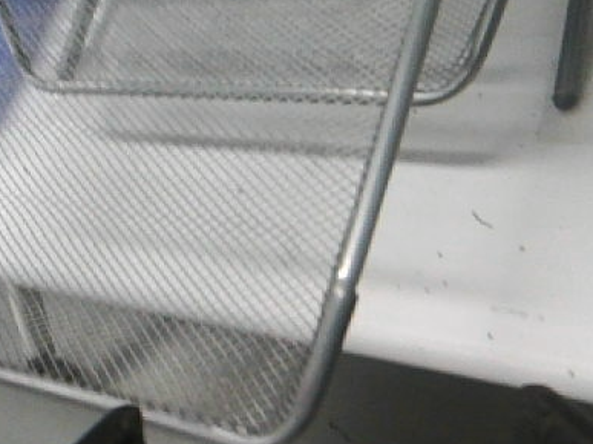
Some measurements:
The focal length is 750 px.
the surface at column 167, row 215 distance from viewpoint: 37.0 cm.
larger camera distance the surface at column 442, row 337 or the surface at column 199, row 236: The surface at column 199, row 236.
the surface at column 403, row 123 or the surface at column 550, row 179 farther away: The surface at column 550, row 179.
the surface at column 9, row 359 distance from lens: 27.9 cm.
